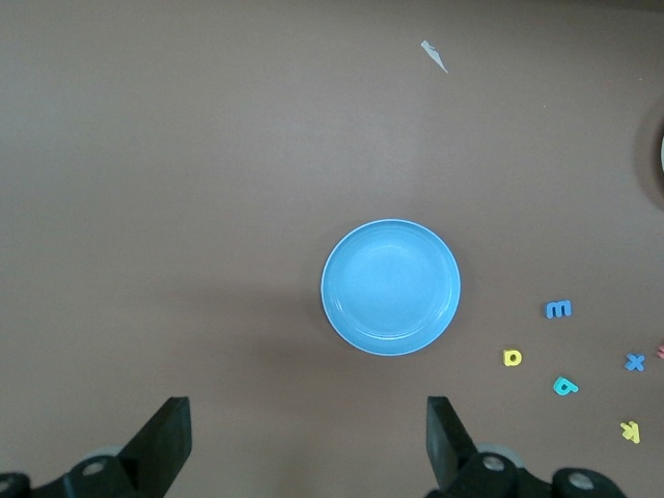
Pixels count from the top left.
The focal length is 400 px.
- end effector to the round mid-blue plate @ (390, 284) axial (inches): 16.7
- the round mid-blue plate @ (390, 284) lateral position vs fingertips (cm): right by 9.0
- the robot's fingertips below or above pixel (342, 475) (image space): above
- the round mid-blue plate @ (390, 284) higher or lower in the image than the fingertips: higher
